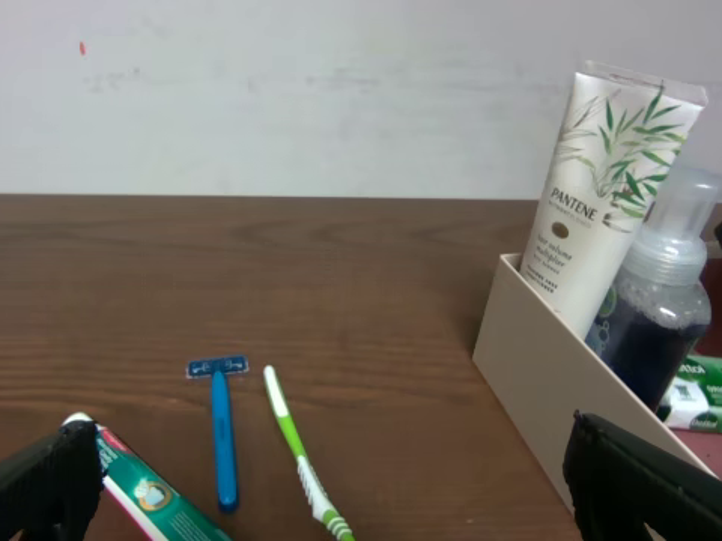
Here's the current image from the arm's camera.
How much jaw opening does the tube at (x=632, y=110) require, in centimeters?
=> 5.5cm, roughly.
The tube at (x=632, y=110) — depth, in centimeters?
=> 23.4cm or so.
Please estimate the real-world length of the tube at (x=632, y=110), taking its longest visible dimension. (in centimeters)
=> Approximately 12.5cm.
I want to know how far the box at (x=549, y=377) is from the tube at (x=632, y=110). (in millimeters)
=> Straight line: 146mm.
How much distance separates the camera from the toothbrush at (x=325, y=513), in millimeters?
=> 248mm or so.
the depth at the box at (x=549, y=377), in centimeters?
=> Around 27.5cm.
